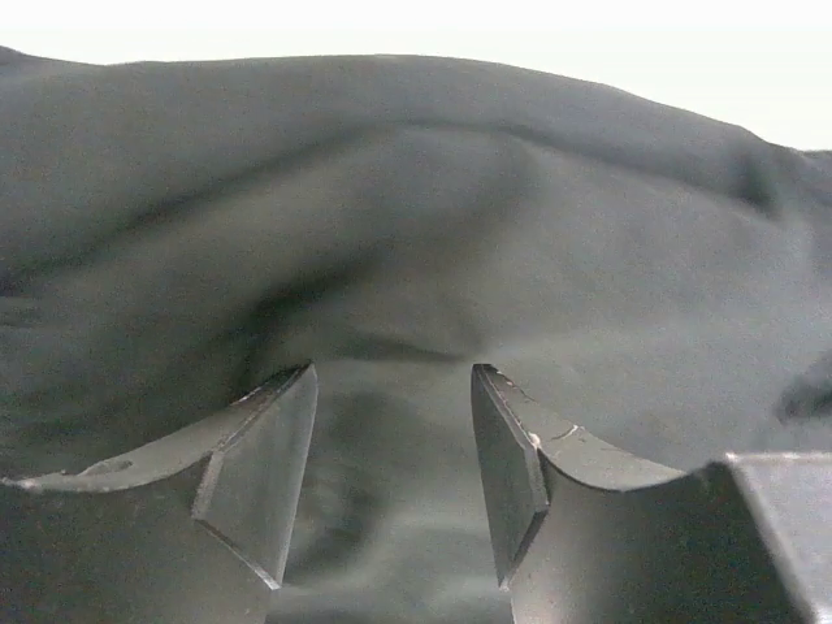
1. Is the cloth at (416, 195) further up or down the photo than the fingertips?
up
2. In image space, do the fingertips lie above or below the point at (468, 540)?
above
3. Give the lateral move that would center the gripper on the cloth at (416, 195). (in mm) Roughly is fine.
right 5 mm
